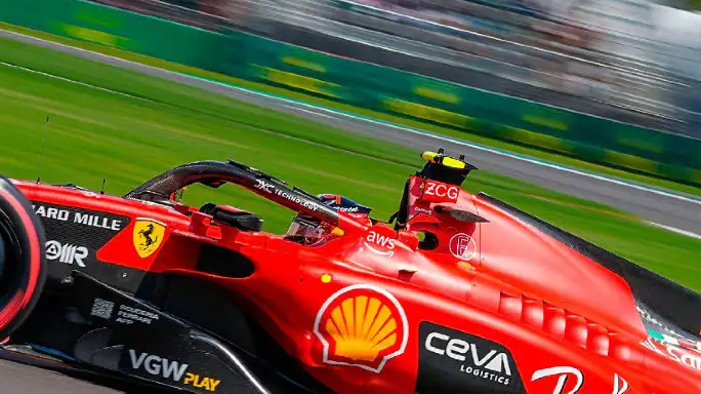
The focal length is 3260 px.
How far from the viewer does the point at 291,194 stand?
42.8ft

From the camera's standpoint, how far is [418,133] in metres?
43.1

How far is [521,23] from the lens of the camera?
157 feet

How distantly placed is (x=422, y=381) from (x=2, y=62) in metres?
24.0

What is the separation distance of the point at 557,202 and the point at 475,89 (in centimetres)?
1123

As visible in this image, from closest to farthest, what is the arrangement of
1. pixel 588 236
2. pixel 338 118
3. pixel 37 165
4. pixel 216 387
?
pixel 216 387 → pixel 37 165 → pixel 588 236 → pixel 338 118

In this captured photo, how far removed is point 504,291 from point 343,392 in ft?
3.13

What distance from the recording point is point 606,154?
156 ft

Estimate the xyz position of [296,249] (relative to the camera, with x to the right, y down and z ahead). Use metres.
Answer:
(-0.21, 0.21, 12.67)

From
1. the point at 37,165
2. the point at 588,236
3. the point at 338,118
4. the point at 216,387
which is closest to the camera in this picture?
the point at 216,387

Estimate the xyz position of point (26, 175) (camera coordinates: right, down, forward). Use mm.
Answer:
(-2346, -152, 23554)

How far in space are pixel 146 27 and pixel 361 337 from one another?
108ft

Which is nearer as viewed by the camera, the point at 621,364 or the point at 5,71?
the point at 621,364

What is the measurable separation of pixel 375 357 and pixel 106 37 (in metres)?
32.6

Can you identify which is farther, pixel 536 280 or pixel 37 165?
pixel 37 165

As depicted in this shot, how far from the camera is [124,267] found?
494 inches

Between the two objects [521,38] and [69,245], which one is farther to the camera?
[521,38]

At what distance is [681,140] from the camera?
159 ft

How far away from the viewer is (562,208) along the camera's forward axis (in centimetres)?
3528

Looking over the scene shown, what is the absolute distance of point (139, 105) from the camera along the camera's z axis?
34614 millimetres

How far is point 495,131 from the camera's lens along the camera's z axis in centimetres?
4694

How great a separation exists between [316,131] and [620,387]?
24815 mm

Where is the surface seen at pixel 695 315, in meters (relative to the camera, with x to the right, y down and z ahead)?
(1.48, 0.51, 14.01)
